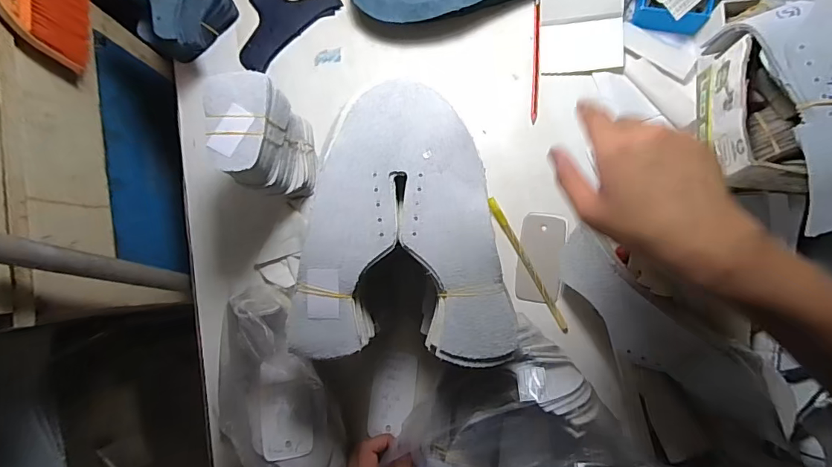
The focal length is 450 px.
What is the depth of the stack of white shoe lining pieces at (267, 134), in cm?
50.3
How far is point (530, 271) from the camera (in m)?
0.53
